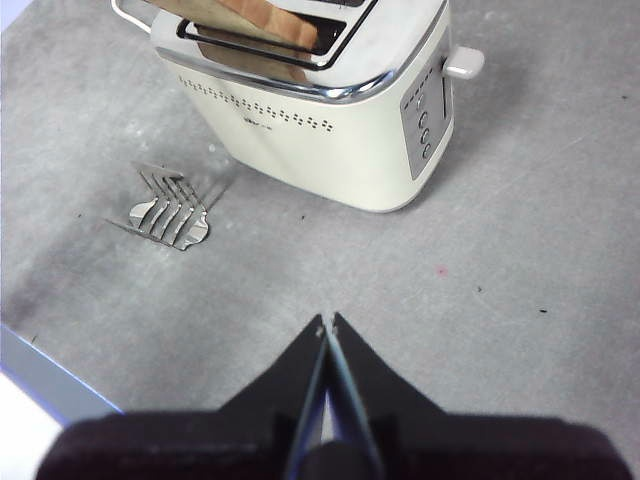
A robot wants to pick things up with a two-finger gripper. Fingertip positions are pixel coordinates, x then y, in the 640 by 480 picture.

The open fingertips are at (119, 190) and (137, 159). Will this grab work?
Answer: No

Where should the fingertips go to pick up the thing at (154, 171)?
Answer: [[150, 198], [181, 163]]

